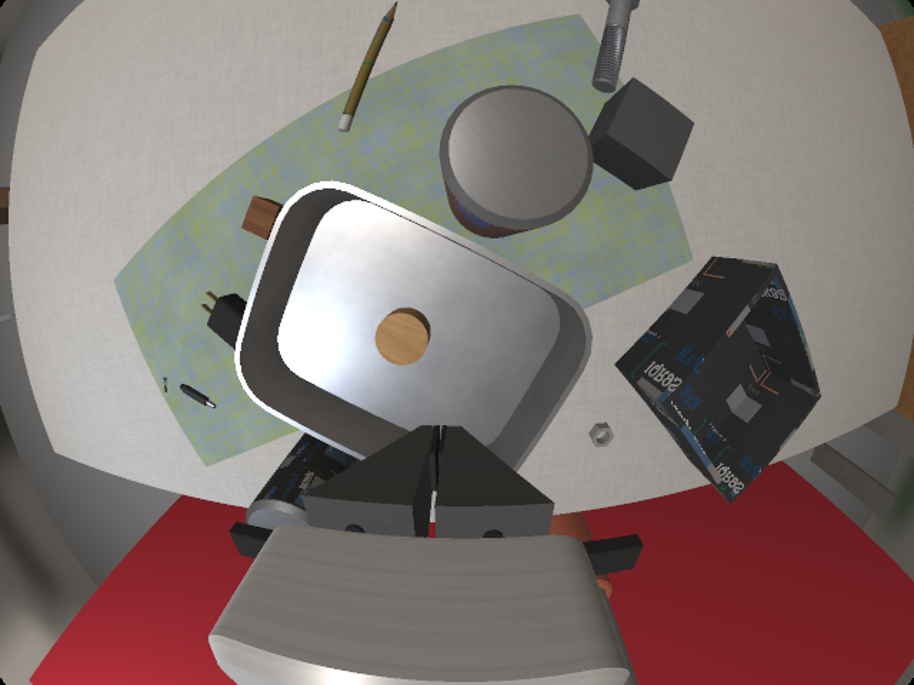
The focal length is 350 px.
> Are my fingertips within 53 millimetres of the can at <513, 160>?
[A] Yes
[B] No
B
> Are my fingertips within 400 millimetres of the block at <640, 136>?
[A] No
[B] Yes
B
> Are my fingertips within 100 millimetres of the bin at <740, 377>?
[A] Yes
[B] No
B
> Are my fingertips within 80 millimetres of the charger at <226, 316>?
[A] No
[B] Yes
A
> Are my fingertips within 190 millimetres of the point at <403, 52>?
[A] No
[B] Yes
A
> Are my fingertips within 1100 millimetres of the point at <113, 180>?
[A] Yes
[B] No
A
